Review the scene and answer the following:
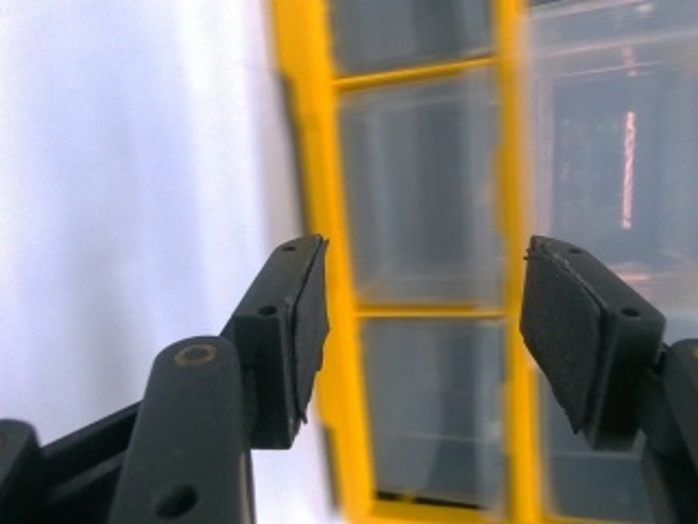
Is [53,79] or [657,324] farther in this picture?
[53,79]

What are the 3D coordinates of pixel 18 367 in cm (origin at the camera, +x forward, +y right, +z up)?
(12.1, -8.0, -2.6)

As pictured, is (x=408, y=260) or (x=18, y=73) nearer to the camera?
(x=18, y=73)

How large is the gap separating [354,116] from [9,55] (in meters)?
0.151

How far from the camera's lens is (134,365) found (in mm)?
155

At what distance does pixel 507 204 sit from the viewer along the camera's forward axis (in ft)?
0.730

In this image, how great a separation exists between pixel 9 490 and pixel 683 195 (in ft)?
0.820

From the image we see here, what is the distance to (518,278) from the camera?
8.91 inches

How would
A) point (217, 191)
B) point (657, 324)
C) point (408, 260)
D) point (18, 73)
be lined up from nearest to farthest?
1. point (657, 324)
2. point (18, 73)
3. point (217, 191)
4. point (408, 260)

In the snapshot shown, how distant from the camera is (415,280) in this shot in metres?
0.249

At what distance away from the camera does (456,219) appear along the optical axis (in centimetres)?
23.5

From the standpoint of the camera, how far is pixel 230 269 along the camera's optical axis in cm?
20.3

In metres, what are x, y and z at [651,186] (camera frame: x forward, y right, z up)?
(0.209, 0.141, 0.035)

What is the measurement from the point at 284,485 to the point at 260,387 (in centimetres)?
18.6

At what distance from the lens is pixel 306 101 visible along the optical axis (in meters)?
0.239

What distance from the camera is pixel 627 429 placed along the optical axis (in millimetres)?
74

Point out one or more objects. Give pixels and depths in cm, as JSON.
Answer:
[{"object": "blurred organizer", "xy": [302, 132], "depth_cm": 26.2}]

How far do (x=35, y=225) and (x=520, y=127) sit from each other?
0.191 m
